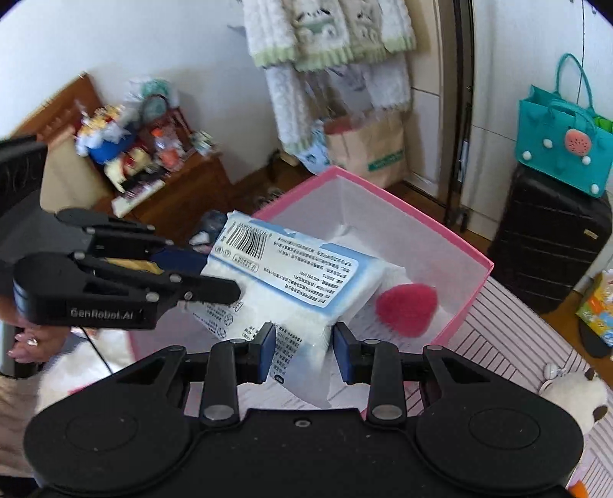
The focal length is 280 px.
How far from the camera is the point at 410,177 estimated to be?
1304mm

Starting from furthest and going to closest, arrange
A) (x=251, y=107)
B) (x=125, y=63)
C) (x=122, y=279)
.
(x=251, y=107) > (x=125, y=63) > (x=122, y=279)

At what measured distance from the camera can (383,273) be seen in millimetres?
151

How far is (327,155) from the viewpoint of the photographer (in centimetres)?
109.9

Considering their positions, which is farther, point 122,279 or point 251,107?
point 251,107

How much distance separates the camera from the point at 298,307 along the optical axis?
156 millimetres

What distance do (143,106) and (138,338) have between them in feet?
3.47

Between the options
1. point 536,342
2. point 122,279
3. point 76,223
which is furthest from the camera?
point 536,342

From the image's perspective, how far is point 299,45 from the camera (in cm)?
63.3

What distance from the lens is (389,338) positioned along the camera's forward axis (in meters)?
0.29

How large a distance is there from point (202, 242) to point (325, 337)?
3.106 feet

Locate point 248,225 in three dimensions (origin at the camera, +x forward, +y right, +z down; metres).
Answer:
(0.206, -0.039, -0.030)

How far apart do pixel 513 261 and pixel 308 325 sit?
2.990 ft

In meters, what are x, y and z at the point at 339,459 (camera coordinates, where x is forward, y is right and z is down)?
(0.043, 0.007, 0.035)

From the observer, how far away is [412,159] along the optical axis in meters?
1.22

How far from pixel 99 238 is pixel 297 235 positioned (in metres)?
0.14

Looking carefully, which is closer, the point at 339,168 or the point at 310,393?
the point at 310,393

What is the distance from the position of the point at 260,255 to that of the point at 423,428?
5.97 inches

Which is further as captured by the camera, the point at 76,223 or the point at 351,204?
the point at 351,204

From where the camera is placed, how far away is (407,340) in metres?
0.28

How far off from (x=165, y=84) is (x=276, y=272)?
3.839 feet

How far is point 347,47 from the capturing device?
25.89 inches

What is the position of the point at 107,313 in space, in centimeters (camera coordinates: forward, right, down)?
(11.3, -9.3, 2.2)
